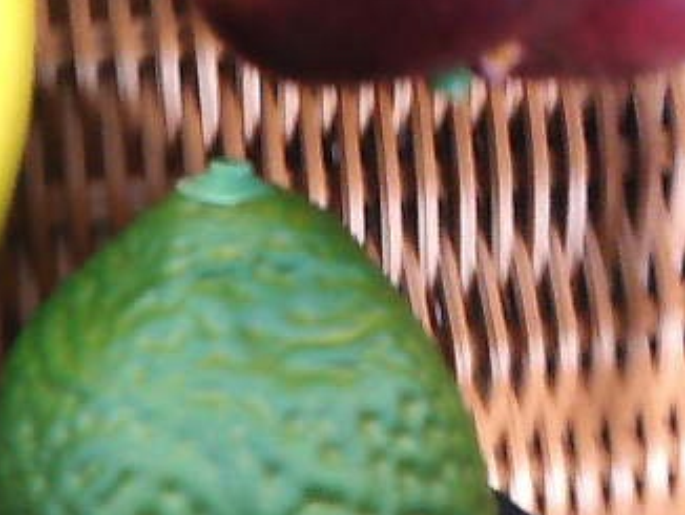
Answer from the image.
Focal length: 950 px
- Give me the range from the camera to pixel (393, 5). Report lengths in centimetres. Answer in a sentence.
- The distance from the camera to pixel (393, 5) is 8.5 centimetres.
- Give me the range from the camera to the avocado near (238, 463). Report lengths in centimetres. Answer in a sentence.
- The distance from the camera to the avocado near (238, 463) is 7.6 centimetres.
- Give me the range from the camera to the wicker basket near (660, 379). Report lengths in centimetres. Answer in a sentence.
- The distance from the camera to the wicker basket near (660, 379) is 14.7 centimetres.
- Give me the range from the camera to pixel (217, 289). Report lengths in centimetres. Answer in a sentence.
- The distance from the camera to pixel (217, 289) is 8.5 centimetres.
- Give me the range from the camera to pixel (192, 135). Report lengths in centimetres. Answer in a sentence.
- The distance from the camera to pixel (192, 135) is 13.0 centimetres.
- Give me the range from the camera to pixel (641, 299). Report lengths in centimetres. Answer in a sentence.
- The distance from the camera to pixel (641, 299) is 14.5 centimetres.
